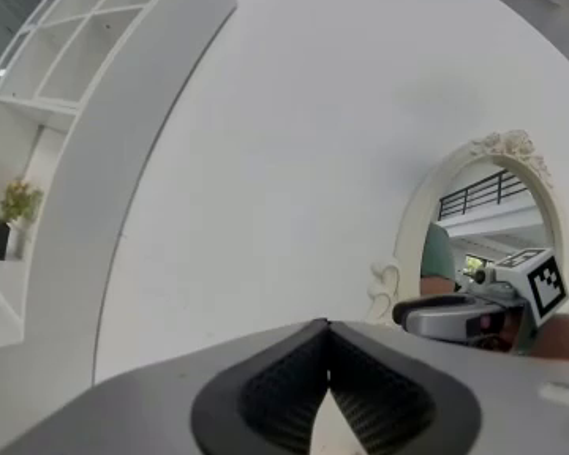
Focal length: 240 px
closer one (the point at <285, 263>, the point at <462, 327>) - The point at <462, 327>.
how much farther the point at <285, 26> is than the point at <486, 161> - 5.9 inches.
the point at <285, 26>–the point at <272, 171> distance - 20.3 inches.
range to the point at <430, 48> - 21.4 inches.
